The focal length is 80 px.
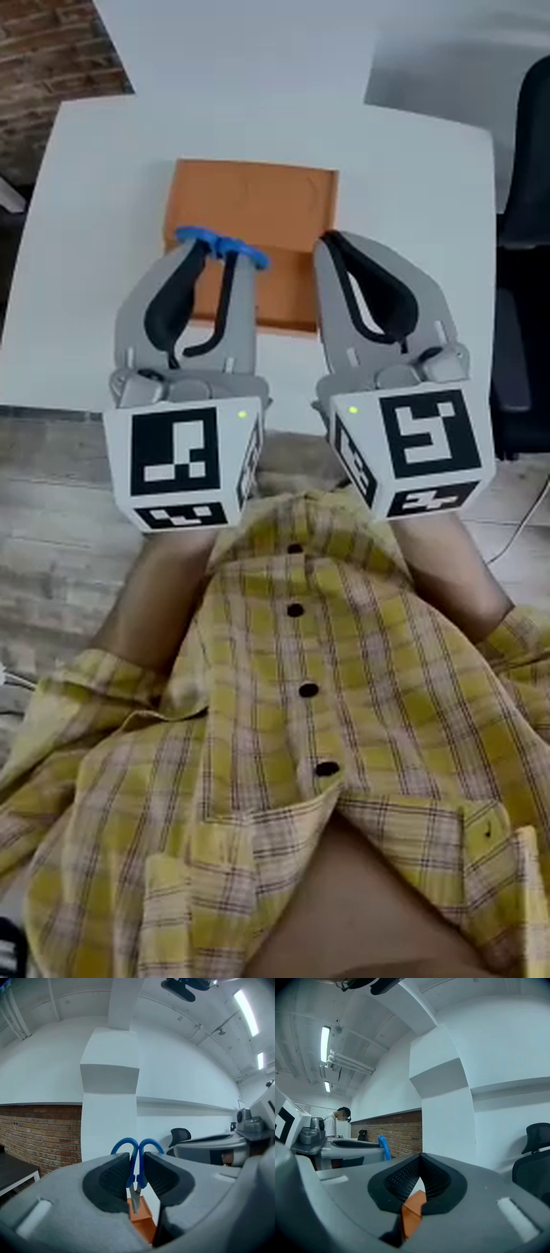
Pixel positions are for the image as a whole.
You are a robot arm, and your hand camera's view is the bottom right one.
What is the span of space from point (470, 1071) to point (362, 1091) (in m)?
3.105

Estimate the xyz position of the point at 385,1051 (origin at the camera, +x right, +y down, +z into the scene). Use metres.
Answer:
(-0.722, -1.598, 1.700)

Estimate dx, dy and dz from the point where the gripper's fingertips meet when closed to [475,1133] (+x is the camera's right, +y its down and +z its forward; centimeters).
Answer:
(37.4, 6.1, 29.1)

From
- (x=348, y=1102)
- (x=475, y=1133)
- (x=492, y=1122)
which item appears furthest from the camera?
(x=348, y=1102)

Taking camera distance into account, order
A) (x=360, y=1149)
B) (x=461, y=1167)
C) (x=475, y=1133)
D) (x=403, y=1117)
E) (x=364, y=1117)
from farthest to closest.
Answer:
(x=364, y=1117)
(x=403, y=1117)
(x=475, y=1133)
(x=360, y=1149)
(x=461, y=1167)

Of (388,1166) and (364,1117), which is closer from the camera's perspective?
(388,1166)

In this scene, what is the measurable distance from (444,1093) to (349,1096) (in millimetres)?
5571

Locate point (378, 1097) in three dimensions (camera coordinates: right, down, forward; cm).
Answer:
(-66.0, -34.3, 149.6)

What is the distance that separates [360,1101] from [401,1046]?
2.244 m

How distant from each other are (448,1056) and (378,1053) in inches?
86.48

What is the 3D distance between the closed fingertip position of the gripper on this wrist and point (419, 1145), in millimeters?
867

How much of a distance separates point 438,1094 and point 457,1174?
2.009 ft

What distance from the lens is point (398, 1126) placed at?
3.957 feet

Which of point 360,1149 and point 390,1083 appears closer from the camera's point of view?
point 360,1149

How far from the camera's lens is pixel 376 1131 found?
67.29 inches

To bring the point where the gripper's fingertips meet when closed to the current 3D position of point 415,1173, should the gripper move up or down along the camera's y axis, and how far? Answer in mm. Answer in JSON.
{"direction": "down", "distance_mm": 21}

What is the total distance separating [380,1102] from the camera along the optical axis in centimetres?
141.4

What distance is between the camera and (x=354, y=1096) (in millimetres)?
3640

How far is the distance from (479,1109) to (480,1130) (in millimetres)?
169

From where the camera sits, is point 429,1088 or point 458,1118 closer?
point 458,1118

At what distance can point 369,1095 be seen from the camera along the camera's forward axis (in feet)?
6.319

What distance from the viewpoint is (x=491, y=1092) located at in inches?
17.85

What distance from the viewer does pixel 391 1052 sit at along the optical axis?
1.478m

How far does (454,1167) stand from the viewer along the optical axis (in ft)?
0.196

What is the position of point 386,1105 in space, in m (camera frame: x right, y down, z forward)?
(-0.405, -0.153, 1.233)

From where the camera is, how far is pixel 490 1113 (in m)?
0.460

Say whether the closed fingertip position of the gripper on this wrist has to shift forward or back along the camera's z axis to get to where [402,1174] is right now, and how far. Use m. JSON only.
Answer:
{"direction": "back", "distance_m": 0.040}
